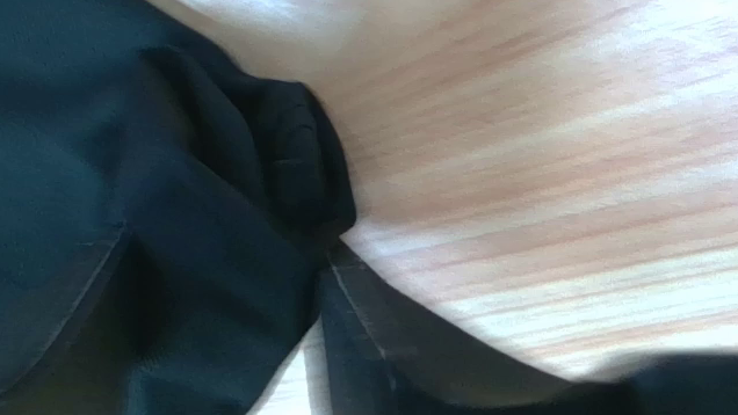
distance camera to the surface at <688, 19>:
0.133 metres
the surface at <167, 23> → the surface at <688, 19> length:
0.094 metres
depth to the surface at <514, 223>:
0.156 metres
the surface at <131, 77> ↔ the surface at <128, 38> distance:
0.008 metres
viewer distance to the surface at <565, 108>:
0.143 metres
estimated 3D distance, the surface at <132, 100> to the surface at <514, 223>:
0.080 metres
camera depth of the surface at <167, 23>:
0.147 metres
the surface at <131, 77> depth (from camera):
0.147 metres
